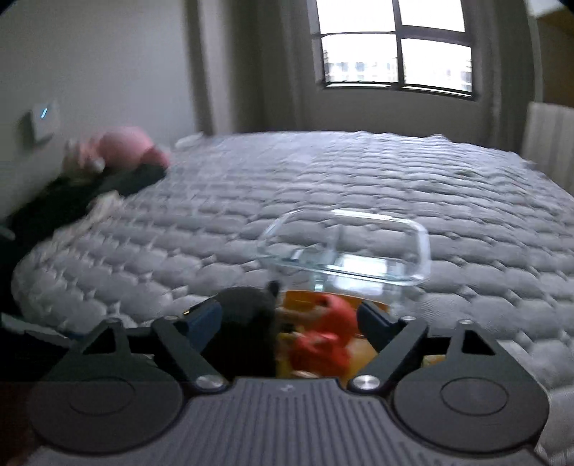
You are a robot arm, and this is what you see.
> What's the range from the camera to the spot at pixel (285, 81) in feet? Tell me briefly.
The spot at pixel (285, 81) lies at roughly 6.4 feet from the camera.
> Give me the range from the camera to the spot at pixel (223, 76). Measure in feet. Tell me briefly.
The camera is separated from the spot at pixel (223, 76) by 6.0 feet.
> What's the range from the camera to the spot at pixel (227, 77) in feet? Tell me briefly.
From where the picture was taken, the spot at pixel (227, 77) is about 6.2 feet away.
